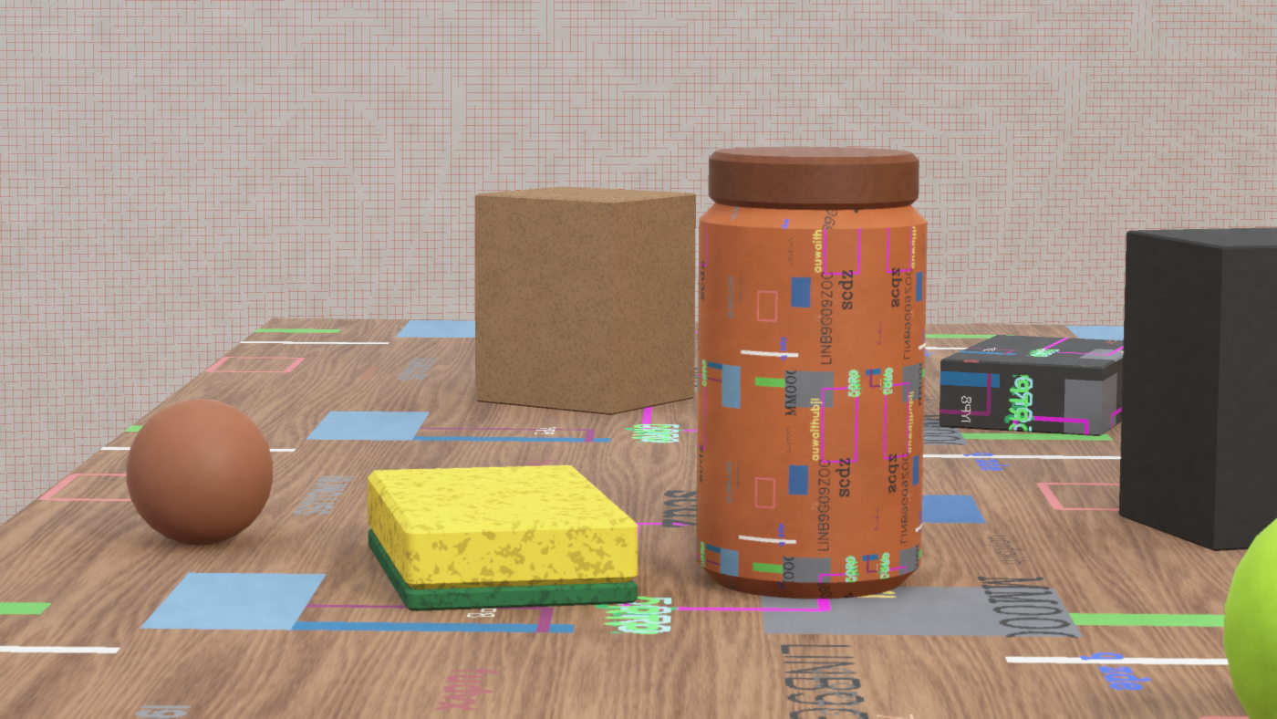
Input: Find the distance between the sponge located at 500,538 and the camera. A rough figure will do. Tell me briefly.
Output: Depth: 838 mm.
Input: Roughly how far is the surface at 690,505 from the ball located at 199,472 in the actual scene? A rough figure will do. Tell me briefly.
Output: About 184 mm apart.
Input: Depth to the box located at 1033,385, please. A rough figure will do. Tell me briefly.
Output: The depth is 1184 mm.
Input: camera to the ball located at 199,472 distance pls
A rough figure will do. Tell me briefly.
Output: The depth is 911 mm.
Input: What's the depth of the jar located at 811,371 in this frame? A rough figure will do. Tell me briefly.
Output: The jar located at 811,371 sits about 843 mm away.
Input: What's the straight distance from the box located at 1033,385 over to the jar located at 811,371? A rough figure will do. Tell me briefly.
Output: roughly 357 mm
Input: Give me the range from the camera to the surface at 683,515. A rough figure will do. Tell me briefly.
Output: Around 994 mm.
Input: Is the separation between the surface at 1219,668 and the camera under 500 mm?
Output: No.
